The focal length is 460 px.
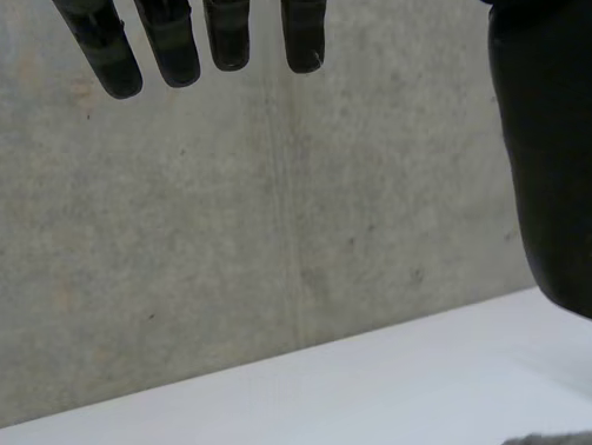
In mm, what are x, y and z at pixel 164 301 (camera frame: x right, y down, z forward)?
(-180, 108, 641)

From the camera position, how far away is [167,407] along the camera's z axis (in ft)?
1.947

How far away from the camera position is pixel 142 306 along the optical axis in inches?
24.94

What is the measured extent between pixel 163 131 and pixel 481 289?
59.5 centimetres

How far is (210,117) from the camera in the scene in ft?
2.087

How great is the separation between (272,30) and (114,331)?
1.532 feet

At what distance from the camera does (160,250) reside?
0.633m

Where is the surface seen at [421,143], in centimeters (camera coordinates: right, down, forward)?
(20.6, -13.0, 74.5)

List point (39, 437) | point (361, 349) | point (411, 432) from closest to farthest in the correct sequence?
point (411, 432) → point (39, 437) → point (361, 349)

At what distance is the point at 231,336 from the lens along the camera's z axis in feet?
2.219

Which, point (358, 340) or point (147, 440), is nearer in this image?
point (147, 440)

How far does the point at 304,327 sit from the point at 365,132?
0.316 m

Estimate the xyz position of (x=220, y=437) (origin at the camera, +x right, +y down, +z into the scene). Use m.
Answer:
(-0.083, 0.237, 0.517)

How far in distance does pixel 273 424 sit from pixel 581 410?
0.328 meters

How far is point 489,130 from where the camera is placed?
0.785m

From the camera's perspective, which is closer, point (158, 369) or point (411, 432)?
point (411, 432)

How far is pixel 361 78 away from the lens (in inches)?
27.60

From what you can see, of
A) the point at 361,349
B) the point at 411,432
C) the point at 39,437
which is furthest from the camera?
the point at 361,349

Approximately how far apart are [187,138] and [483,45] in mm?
518

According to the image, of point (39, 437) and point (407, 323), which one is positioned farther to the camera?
point (407, 323)

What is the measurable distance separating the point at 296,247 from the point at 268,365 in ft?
0.571

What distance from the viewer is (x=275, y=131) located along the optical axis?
0.667 m

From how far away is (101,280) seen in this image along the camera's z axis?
2.014ft
